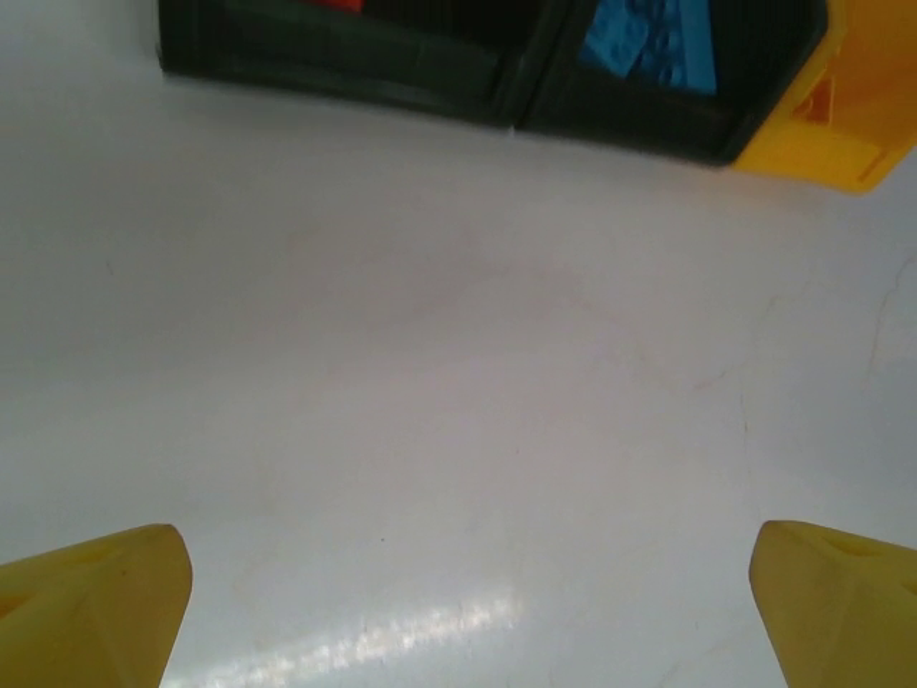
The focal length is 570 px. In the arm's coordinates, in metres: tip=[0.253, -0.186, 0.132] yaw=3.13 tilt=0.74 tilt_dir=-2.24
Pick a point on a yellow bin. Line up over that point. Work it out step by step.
Yellow bin: pixel (857, 65)
Spot straight below the gripper: (305, 479)
Offset right in the picture ≈ 0.291 m
Offset up in the picture ≈ 0.213 m
Picture right, in the arm's axes = (cos(yaw), sin(yaw)) = (cos(3.13), sin(3.13)) = (-1.000, 0.012)
Picture up, in the arm's axes = (-sin(yaw), cos(yaw)) = (-0.012, -1.000)
Move = offset right · picture right + offset up · picture up = 0.291 · (-1.000, 0.012) + 0.213 · (-0.012, -1.000) = (-0.294, -0.210) m
New position = tip + move = (0.253, -0.186) + (-0.294, -0.210) = (-0.041, -0.396) m
Distance to move = √((-0.294)² + (-0.210)²) = 0.361 m
Lined up to begin with (within 0.02 m)? 0.361 ≥ 0.02, so no
